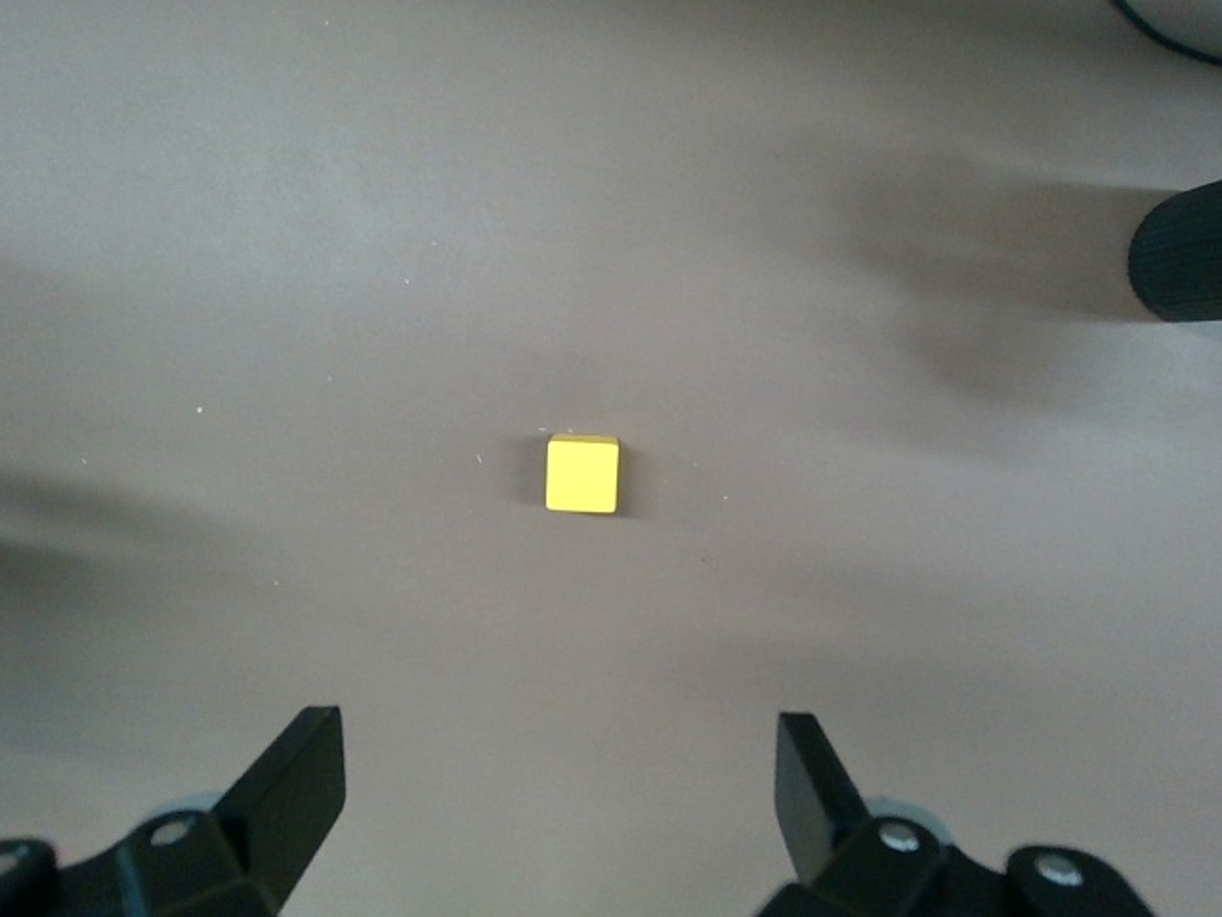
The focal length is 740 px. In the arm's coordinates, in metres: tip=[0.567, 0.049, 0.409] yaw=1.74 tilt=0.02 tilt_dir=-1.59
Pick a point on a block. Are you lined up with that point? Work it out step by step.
Block: at (583, 476)
Where the gripper would land: (604, 487)
Error right in the image ≈ -0.015 m
Error up in the image ≈ 0.008 m
Image right, in the arm's axes = (cos(yaw), sin(yaw)) = (cos(1.74), sin(1.74)) = (-0.168, 0.986)
Image up, in the arm's axes = (-sin(yaw), cos(yaw)) = (-0.986, -0.168)
Move = error right * image right + error up * image up = -0.015 * (-0.168, 0.986) + 0.008 * (-0.986, -0.168) = (-0.005, -0.016) m
Target = tip + move = (0.567, 0.049) + (-0.005, -0.016) = (0.562, 0.033) m
Distance to move = sqrt((-0.005)^2 + (-0.016)^2) = 0.017 m
Lined up (within 0.02 m)? 0.017 < 0.02, so yes
